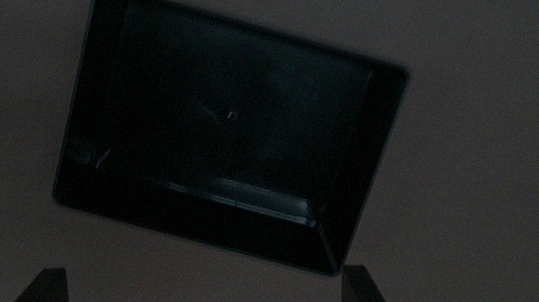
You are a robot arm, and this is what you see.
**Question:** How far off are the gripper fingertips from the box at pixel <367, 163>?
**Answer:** 373 millimeters in a straight line.

